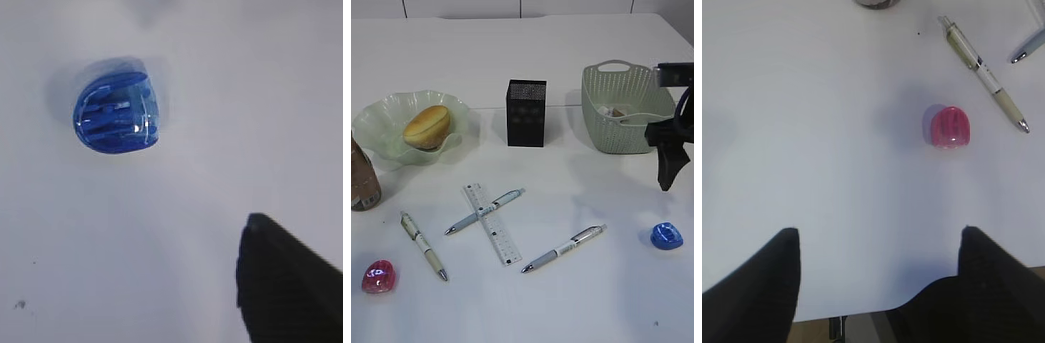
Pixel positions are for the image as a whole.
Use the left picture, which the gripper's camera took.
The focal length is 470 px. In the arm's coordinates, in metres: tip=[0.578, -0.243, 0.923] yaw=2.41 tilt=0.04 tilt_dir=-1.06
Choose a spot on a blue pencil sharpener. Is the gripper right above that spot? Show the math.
Blue pencil sharpener: pixel (117, 116)
Going straight down, the gripper lands at: (117, 92)
Error right in the image ~ 0.000 m
Error up in the image ~ -0.011 m
Image right, in the arm's axes = (cos(yaw), sin(yaw)) = (cos(2.41), sin(2.41)) = (-0.744, 0.668)
Image up, in the arm's axes = (-sin(yaw), cos(yaw)) = (-0.668, -0.744)
Move = error right * image right + error up * image up = 0.000 * (-0.744, 0.668) + (-0.011) * (-0.668, -0.744) = (0.007, 0.008) m
New position = tip + move = (0.578, -0.243) + (0.007, 0.008) = (0.585, -0.235) m
Distance to move = sqrt(0.007**2 + 0.008**2) = 0.011 m
Lined up (within 0.02 m)? 0.011 < 0.02, so yes
